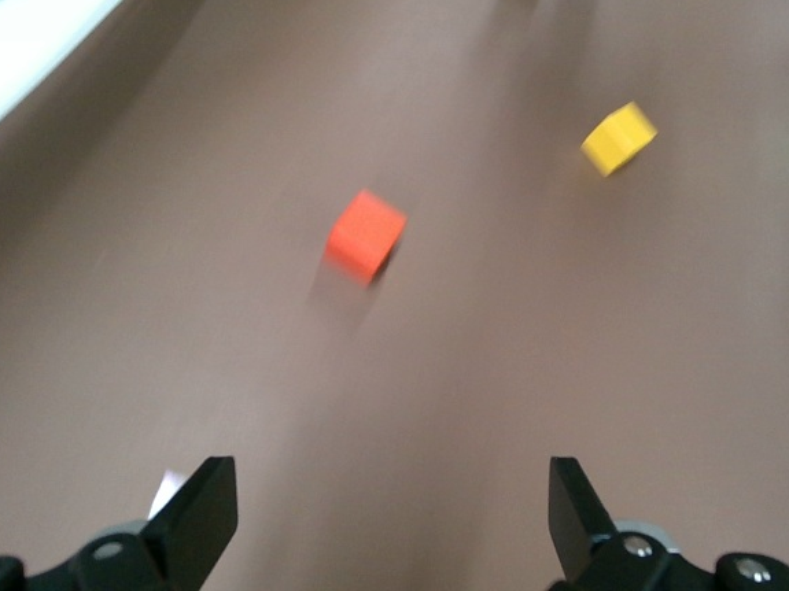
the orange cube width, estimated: 0.052 m.
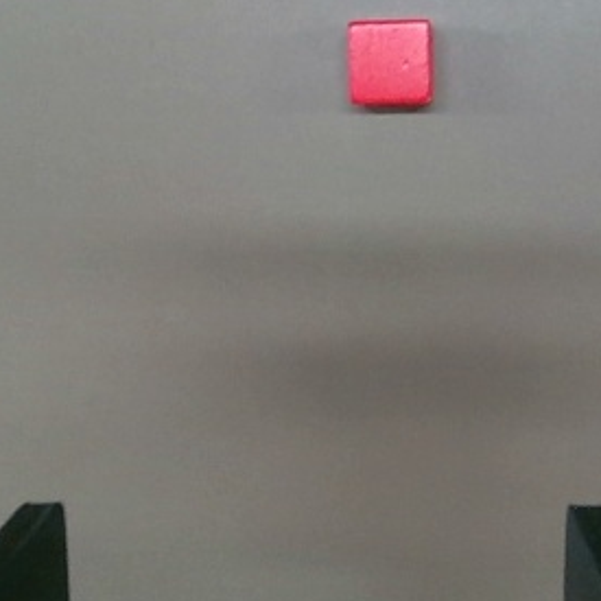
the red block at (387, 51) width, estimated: 0.049 m.
